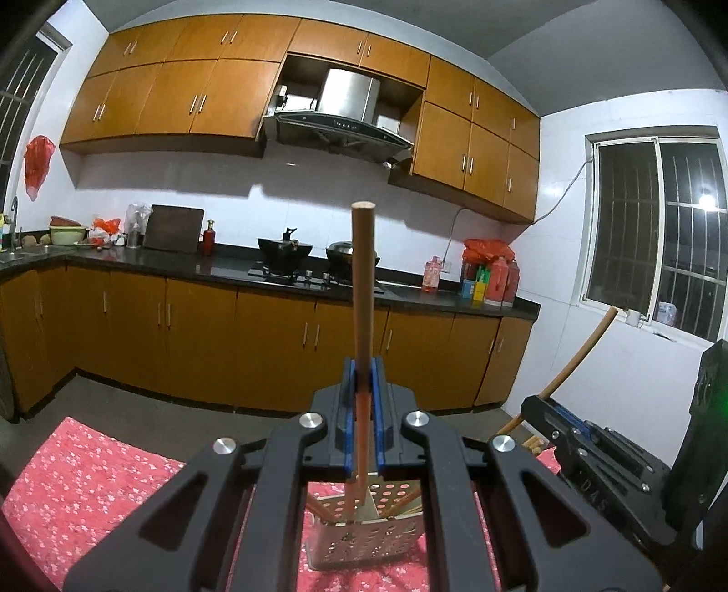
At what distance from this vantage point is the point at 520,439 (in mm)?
1490

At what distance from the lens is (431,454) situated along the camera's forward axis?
0.064 m

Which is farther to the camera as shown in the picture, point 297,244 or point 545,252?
point 545,252

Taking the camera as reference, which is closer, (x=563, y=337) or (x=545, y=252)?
(x=563, y=337)

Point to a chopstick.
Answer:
[363, 283]

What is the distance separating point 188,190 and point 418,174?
58.69 inches

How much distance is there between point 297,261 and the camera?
1.478 m

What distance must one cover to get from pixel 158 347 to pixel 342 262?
3.665 ft

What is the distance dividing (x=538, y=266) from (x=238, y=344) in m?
2.042

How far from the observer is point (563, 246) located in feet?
5.142

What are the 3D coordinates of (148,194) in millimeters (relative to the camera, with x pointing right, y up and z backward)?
(-1475, 705, -1408)

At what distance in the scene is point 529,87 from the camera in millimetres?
1417

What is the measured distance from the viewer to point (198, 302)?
1154 mm

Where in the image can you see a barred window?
(660, 237)

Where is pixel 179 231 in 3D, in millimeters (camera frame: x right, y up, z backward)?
(-1186, 423, -1487)

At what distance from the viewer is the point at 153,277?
1.061m

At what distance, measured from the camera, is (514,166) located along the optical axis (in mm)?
1689

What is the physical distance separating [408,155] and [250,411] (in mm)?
1751

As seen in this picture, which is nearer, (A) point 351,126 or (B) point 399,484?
(B) point 399,484
